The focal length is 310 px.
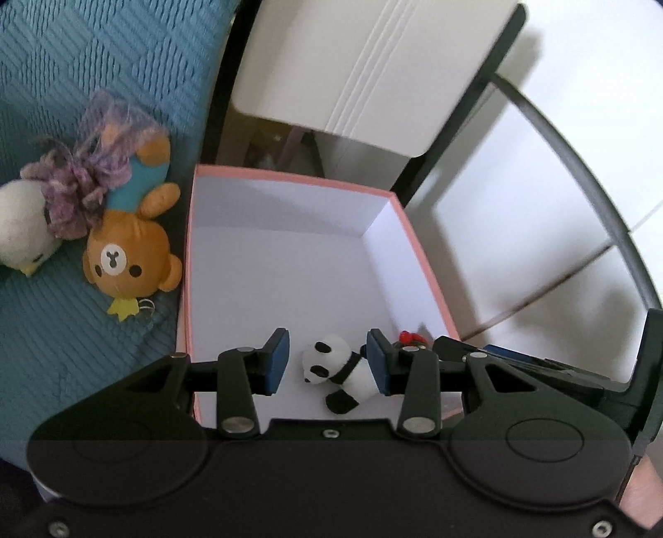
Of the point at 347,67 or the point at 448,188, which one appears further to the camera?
the point at 448,188

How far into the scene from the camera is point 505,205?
444 millimetres

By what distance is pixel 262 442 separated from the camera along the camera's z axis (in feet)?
0.18

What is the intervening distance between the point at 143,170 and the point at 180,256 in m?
0.11

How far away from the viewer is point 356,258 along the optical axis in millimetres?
534

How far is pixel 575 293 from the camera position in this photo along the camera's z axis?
0.32m

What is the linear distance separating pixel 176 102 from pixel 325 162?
38.85 inches

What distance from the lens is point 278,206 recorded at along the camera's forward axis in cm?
44.9

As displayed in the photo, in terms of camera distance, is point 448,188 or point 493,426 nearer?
point 493,426

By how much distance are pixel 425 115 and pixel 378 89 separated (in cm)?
8.6

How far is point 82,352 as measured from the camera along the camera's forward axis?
0.27 m

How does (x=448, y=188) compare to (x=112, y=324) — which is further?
(x=448, y=188)

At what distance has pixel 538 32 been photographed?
349 mm

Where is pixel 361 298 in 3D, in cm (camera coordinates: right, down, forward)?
(4.5, 5.8, 49.1)

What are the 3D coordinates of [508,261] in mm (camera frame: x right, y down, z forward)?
(273, 0, 429)

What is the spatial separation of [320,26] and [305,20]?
19 millimetres

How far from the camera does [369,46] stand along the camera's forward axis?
30.3 centimetres
